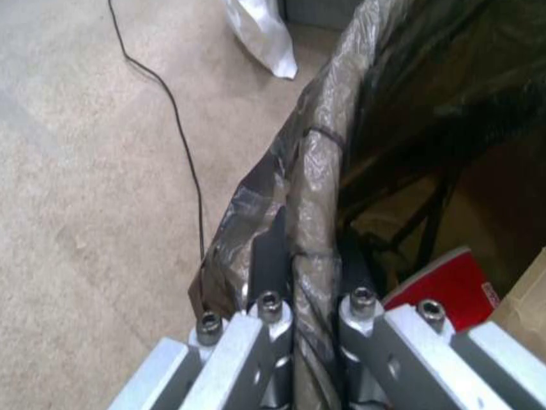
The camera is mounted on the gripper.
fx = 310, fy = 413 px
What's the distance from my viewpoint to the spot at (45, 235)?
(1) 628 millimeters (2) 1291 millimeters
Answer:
(1)
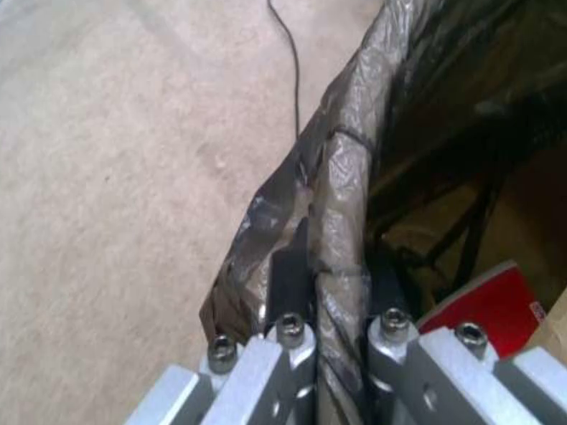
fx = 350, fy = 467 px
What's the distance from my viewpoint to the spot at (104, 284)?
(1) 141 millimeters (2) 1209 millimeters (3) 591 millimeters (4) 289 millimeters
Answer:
(3)
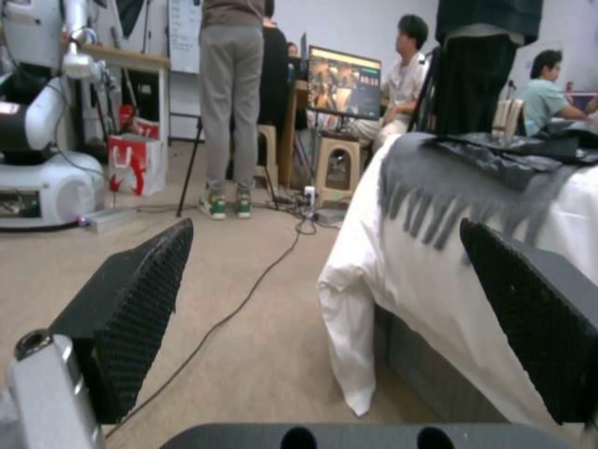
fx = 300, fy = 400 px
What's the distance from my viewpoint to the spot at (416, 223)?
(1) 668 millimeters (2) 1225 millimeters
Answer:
(1)
